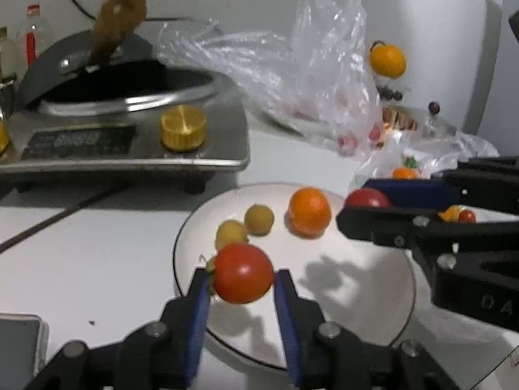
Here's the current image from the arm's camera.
Measured from the camera, the red tomato is 11 cm away.
The vector from the red tomato at (243,274) to the white plate at (359,305) has a length of 12 cm.
